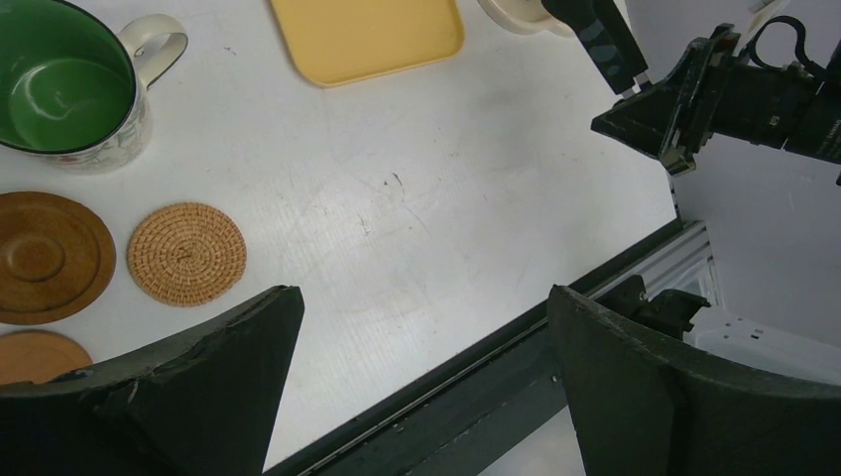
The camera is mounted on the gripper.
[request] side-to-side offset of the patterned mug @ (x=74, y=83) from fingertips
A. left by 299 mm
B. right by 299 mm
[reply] A. left by 299 mm
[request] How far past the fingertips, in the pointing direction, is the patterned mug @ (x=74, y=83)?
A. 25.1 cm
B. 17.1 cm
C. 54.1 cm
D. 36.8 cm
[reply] A. 25.1 cm
